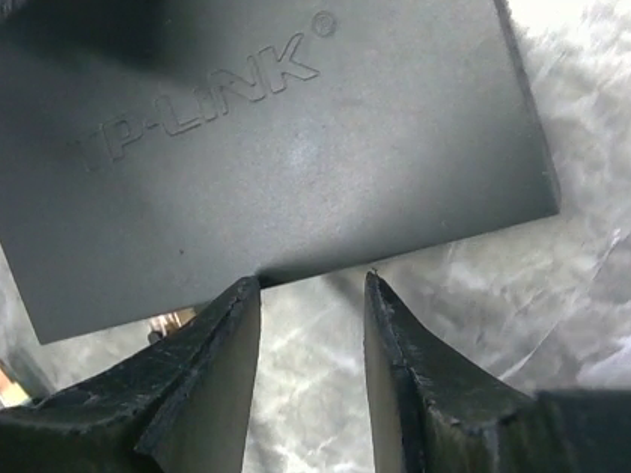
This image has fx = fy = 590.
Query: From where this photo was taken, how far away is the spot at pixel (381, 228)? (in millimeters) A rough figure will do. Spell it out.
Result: one hundred thirty-four millimetres
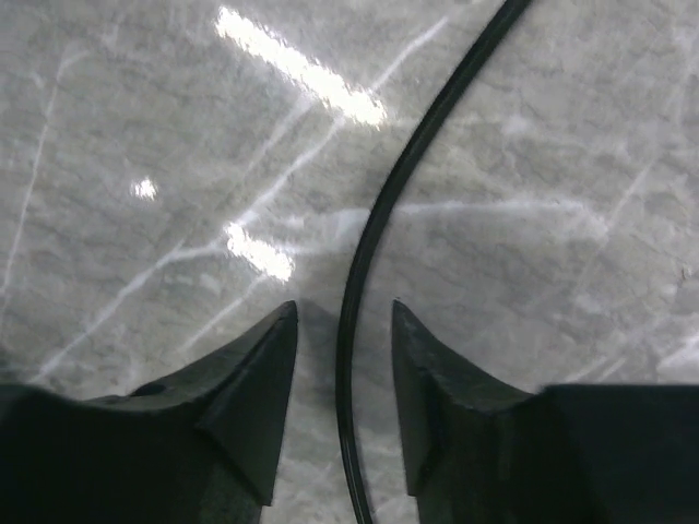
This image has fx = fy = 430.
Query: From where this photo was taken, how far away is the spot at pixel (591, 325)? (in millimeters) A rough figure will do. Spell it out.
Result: one hundred fifty-seven millimetres
